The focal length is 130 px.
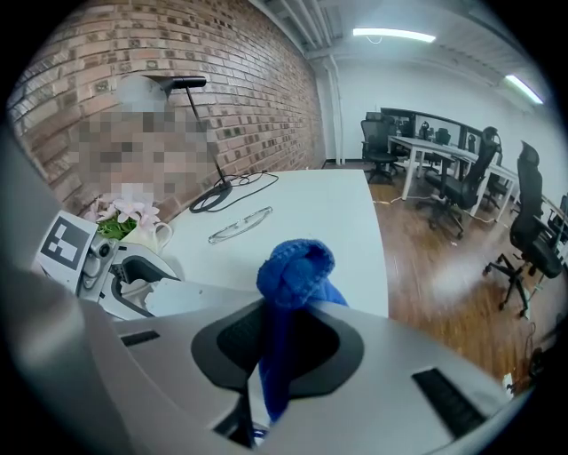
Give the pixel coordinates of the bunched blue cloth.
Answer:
[295,271]

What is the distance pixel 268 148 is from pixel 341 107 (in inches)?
109.74

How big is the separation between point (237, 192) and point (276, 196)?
0.183 metres

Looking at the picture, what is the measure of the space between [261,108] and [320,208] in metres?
0.966

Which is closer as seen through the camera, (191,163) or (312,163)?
(191,163)

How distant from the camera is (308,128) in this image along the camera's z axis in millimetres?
1757

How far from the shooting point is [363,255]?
0.542 feet

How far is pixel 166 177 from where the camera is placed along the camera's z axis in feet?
1.213

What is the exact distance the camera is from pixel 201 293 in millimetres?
128

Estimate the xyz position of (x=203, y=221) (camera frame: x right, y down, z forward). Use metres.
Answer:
(-0.218, -0.012, 0.338)

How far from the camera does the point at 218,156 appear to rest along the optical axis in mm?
563

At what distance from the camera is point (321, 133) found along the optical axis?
262.3 centimetres

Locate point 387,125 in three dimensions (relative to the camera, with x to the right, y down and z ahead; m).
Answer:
(1.911, -1.829, 1.715)

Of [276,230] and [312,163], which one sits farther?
[312,163]

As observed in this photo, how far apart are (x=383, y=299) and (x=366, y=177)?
271.7cm

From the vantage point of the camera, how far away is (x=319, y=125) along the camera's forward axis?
2437mm

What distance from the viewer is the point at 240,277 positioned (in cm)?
17.8

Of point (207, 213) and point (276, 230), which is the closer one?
point (276, 230)
